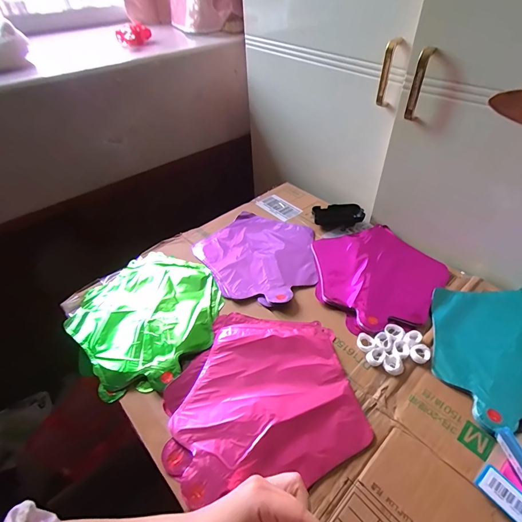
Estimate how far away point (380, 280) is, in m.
0.57
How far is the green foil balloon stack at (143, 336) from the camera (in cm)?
53.0
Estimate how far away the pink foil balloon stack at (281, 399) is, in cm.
43.4
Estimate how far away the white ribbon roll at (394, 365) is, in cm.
44.7
